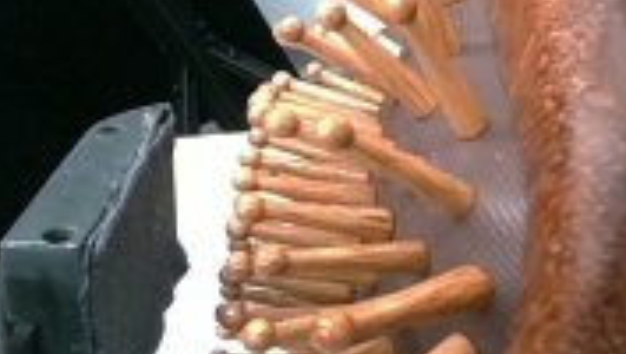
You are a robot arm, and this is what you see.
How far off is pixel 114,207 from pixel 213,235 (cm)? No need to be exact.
About 38 cm
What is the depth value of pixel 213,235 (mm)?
About 458 mm
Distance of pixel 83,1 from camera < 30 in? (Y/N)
N
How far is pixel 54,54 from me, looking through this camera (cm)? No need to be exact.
About 145 cm
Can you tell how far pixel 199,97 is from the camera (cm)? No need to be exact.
About 155 cm
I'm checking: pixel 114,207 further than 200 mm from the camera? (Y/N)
N
